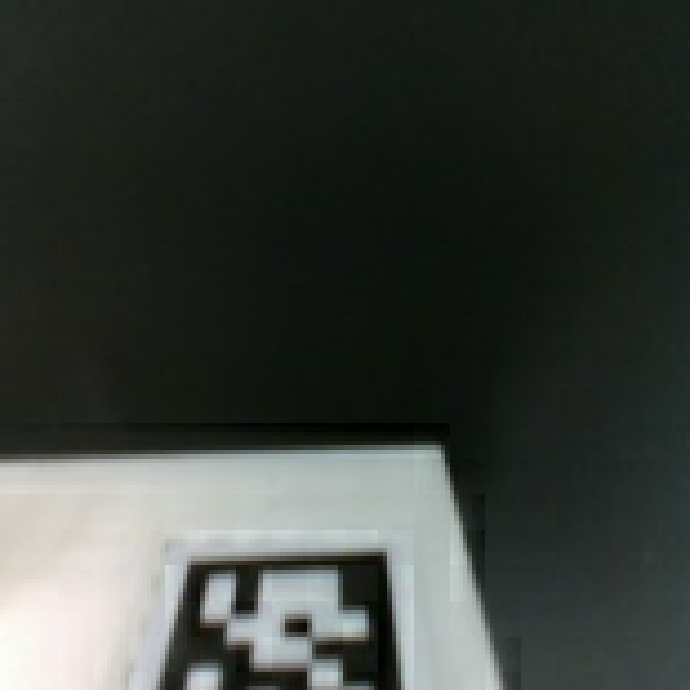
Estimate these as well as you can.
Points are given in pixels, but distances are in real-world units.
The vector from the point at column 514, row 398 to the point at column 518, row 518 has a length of 1.1 cm.
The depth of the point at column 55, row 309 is 9.7 cm.
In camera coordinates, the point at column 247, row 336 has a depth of 9.9 cm.
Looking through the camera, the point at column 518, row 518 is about 10.5 cm away.
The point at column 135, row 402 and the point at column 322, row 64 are 3.7 cm apart.
